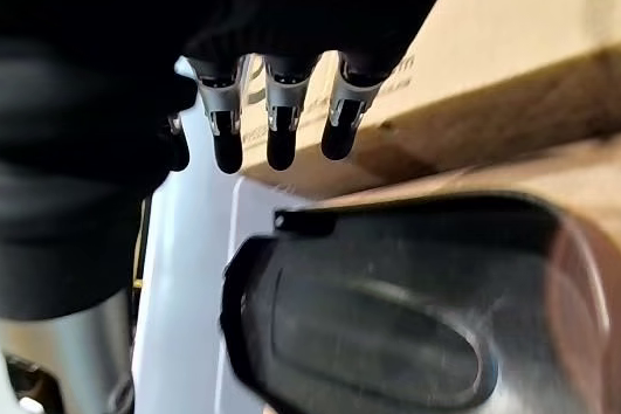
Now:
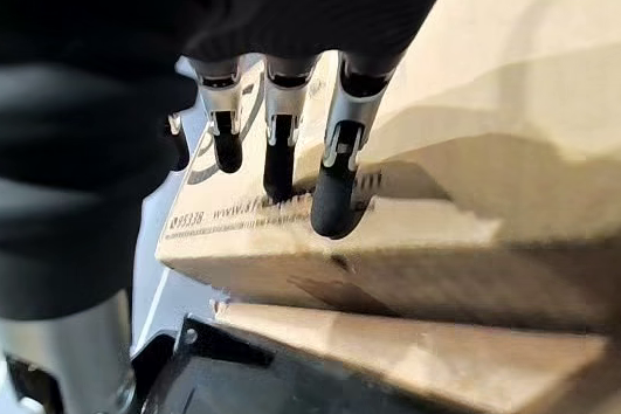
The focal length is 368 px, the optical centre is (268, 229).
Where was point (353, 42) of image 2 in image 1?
on the gripper
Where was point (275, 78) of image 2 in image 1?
on the gripper
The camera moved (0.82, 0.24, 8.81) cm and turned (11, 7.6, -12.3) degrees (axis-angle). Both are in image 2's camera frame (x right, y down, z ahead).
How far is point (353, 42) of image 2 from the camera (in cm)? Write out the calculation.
Same point in image 1: it moves with the camera, so can't triangulate
Depth by eye ≈ 7.5 cm
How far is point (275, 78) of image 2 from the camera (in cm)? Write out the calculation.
Same point in image 1: it moves with the camera, so can't triangulate
Depth by eye ≈ 11.2 cm
